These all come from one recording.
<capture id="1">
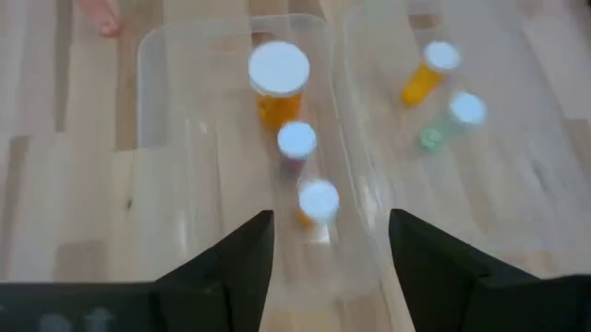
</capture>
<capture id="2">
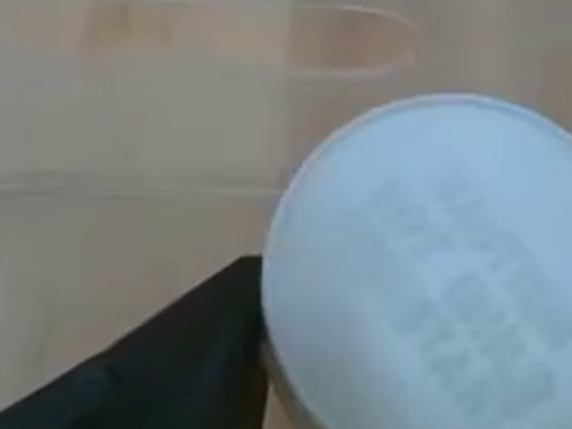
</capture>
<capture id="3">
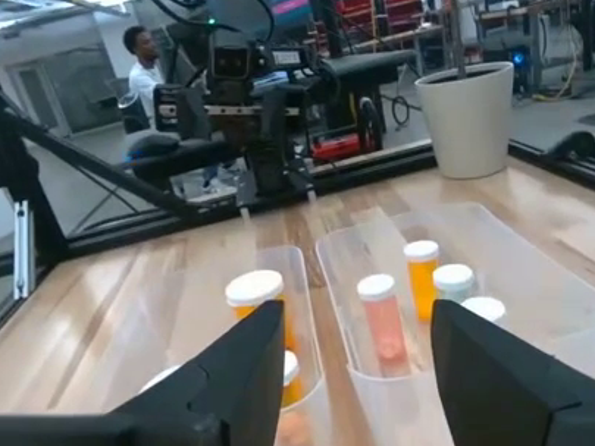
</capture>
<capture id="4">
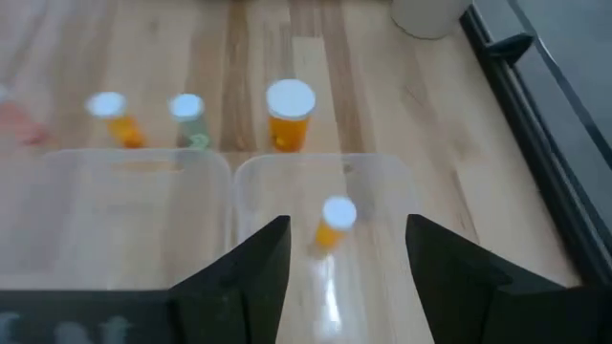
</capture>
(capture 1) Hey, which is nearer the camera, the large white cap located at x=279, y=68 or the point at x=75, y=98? large white cap located at x=279, y=68
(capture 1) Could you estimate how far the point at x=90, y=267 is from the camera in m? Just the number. 0.233
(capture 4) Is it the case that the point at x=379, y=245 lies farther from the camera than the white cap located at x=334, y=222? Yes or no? yes
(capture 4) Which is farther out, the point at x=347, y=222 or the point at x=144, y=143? point at x=144, y=143
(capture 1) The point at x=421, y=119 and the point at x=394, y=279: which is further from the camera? point at x=421, y=119
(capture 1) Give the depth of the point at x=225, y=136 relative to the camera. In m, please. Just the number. 0.272
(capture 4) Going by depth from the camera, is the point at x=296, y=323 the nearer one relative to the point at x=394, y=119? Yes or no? yes
